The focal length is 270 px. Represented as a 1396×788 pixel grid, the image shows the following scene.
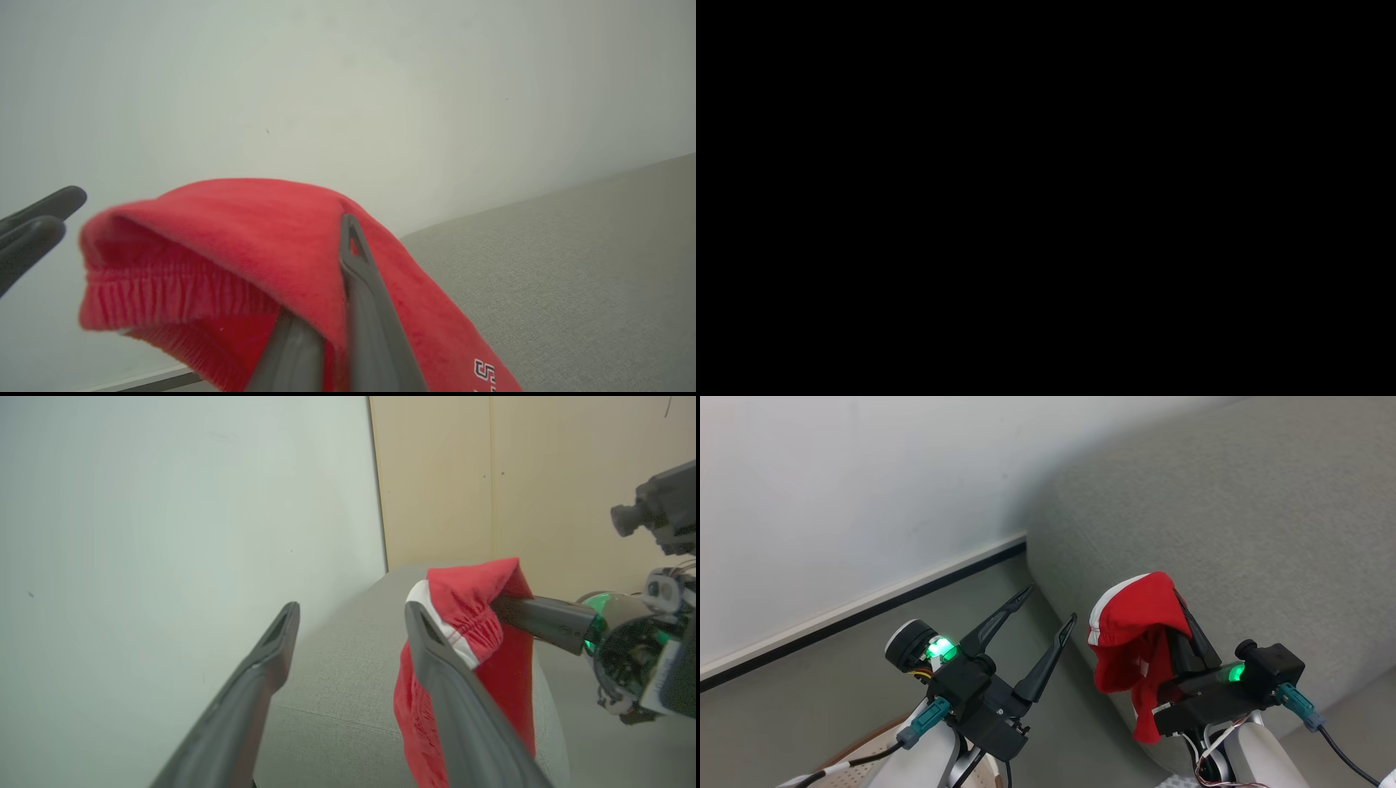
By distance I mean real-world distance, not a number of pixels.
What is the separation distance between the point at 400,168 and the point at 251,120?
13.09 inches

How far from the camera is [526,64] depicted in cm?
57.0

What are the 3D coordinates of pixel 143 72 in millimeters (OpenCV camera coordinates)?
(-368, -220, 466)

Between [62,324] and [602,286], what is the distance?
99.3cm

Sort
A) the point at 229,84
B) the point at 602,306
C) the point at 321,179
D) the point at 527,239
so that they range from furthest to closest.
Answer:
the point at 321,179 → the point at 229,84 → the point at 527,239 → the point at 602,306

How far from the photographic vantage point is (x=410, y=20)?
51.2cm

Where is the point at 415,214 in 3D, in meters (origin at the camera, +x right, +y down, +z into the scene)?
(0.166, 0.046, 0.654)

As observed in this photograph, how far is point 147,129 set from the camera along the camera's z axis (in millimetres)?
495

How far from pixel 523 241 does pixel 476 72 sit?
373 mm

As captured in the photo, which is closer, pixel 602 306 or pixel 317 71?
pixel 602 306

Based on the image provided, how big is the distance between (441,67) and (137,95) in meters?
0.590

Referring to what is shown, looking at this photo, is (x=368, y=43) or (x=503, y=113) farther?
(x=503, y=113)

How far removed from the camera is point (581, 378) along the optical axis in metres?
0.217

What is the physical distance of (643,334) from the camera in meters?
0.223

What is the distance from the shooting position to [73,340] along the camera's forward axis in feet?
1.925

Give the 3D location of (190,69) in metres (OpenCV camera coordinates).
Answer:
(-0.287, -0.230, 0.479)

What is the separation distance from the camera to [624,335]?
229mm

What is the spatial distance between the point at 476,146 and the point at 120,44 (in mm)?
737

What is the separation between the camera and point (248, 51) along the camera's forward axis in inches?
19.17

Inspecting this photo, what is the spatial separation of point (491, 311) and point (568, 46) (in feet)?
2.031

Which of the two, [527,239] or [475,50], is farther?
[475,50]

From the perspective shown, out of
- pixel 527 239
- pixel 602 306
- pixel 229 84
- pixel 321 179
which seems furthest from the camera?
pixel 321 179

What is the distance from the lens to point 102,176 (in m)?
0.504
